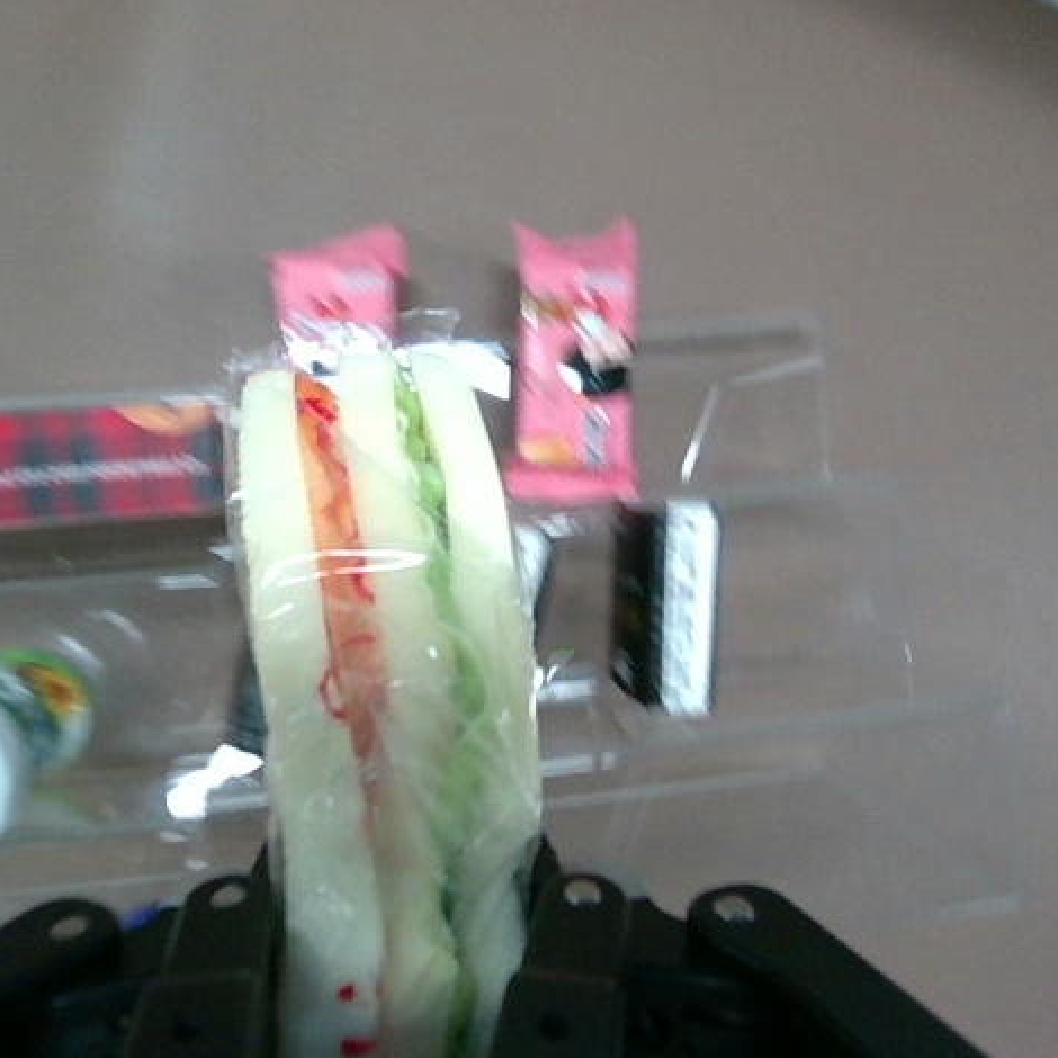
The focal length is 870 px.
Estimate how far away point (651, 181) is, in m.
0.448
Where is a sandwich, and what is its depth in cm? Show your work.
Location: (372, 523)
Edge pixels: (265, 716), (532, 694)
Size in pixels = sqrt((532 - 265)**2 + (716 - 694)**2) = 268 px
Real size ~ 3.9 cm
Distance from the camera = focal length * real size / size in pixels = 870 * 3.9 / 268 = 12.7 cm
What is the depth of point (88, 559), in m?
0.405
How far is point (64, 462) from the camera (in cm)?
31.6
